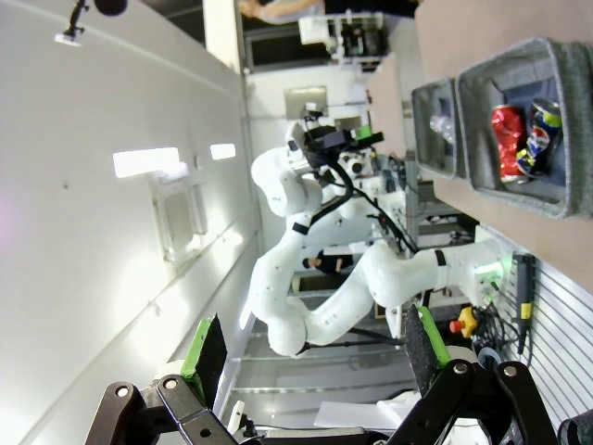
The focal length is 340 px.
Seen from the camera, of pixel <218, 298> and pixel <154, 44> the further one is pixel <218, 298>.
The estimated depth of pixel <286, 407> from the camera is 11.0 ft.
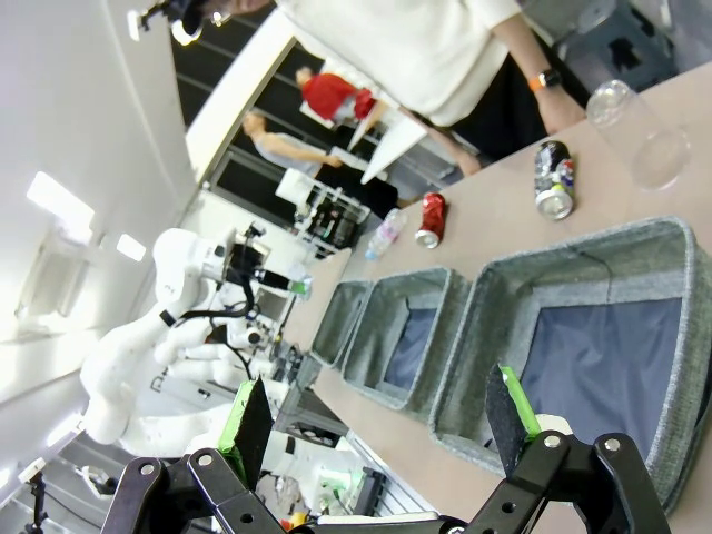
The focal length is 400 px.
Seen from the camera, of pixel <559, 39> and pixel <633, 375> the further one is pixel <559, 39>.
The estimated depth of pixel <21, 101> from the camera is 4.6 ft.
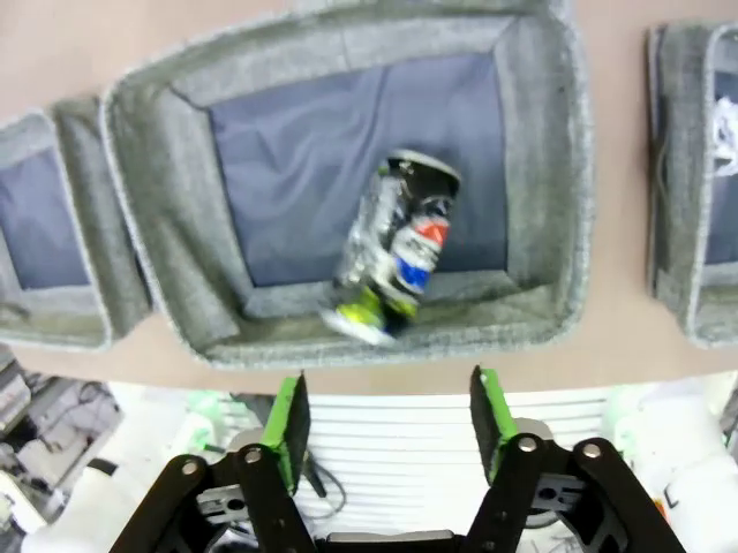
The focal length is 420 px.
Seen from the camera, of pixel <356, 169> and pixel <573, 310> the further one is pixel <356, 169>.
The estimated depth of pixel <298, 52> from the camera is 0.8 ft.
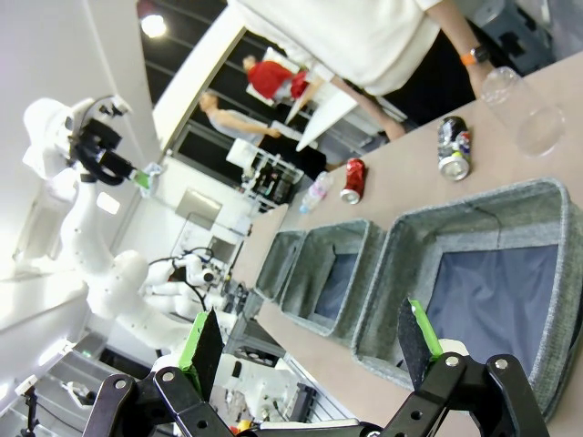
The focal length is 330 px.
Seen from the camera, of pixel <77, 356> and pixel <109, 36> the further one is pixel <77, 356>.
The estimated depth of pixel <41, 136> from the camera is 1.7 ft.
